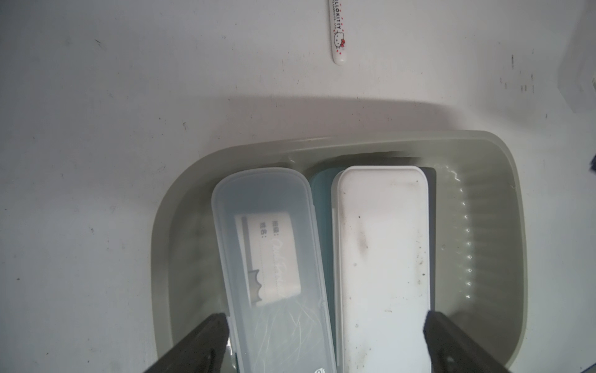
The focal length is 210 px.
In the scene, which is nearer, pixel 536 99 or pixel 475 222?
pixel 475 222

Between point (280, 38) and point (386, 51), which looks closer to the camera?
point (280, 38)

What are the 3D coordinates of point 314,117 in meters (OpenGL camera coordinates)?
(0.010, 0.076, -0.228)

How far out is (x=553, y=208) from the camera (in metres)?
0.384

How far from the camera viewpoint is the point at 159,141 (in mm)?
180

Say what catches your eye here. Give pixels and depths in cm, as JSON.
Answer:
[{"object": "teal case", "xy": [320, 207], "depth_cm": 19.5}]

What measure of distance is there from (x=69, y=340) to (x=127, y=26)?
0.238m

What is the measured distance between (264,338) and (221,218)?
9.6 centimetres

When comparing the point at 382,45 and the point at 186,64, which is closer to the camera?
the point at 186,64

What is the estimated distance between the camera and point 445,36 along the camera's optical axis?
0.965 feet

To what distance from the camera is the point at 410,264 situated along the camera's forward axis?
200 mm

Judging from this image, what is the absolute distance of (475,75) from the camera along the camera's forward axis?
1.030 feet

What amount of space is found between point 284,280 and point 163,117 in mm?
167

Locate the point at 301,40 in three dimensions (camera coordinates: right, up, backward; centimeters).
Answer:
(-0.5, 15.1, -22.3)

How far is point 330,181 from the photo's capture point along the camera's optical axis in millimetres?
196

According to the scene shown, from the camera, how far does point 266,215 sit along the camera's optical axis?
0.548ft

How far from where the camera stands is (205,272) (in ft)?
0.556

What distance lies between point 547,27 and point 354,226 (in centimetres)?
53.2
